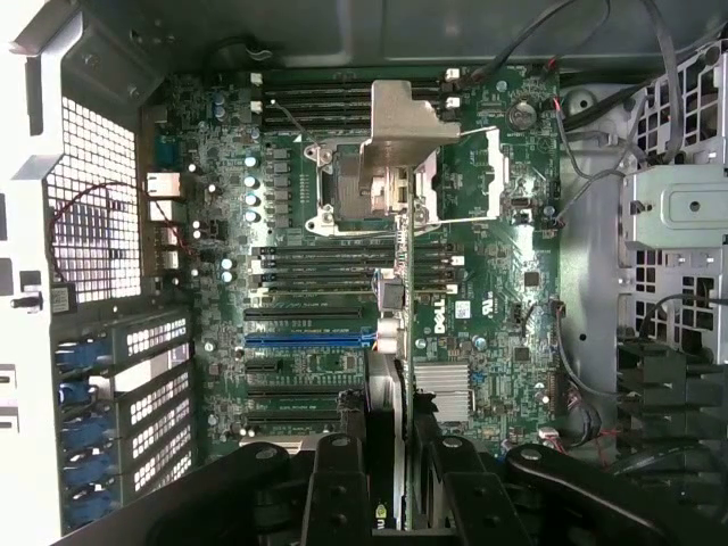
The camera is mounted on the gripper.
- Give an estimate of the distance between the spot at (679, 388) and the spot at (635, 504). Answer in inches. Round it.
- around 9 in
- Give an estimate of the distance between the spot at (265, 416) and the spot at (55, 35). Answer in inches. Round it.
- around 11 in
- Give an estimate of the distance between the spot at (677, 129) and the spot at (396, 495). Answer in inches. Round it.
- around 11 in
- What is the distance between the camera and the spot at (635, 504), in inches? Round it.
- around 3 in
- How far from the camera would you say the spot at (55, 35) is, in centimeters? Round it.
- around 21 cm
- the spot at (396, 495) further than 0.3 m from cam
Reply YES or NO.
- NO
